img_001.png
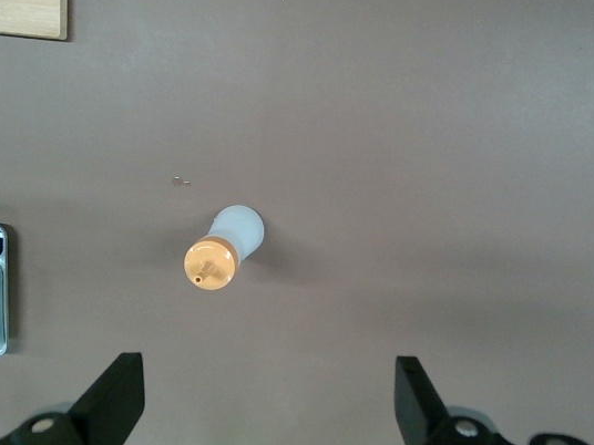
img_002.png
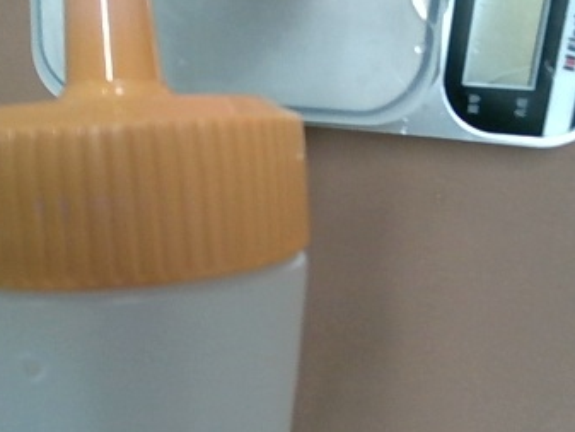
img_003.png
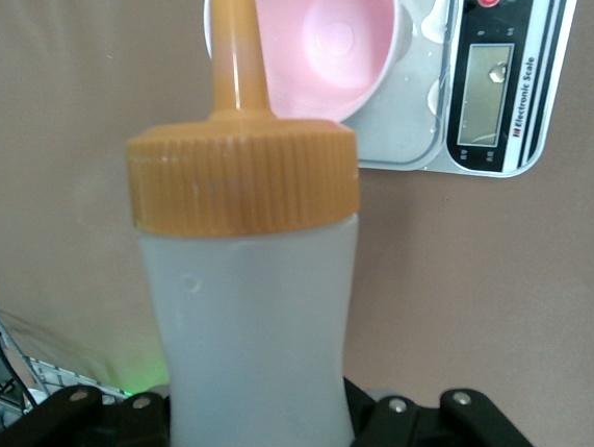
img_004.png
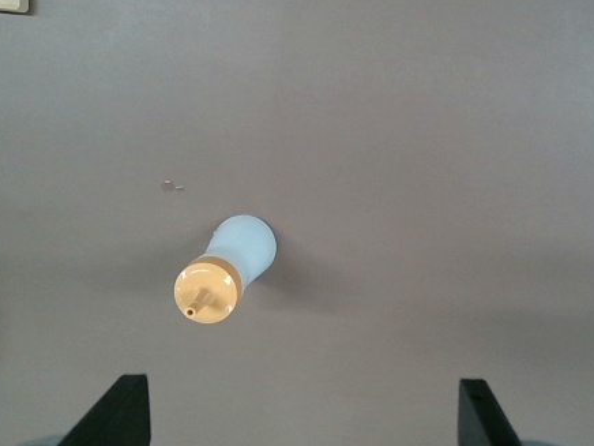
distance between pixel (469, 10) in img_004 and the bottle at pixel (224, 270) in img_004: 36.0 cm.
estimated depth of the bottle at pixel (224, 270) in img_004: 44.3 cm.
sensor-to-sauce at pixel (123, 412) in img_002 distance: 7.5 cm.
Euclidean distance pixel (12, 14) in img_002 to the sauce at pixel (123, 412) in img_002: 25.6 cm.
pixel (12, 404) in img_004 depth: 67.5 cm.
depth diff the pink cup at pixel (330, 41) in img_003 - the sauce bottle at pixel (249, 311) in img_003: 14.5 cm.
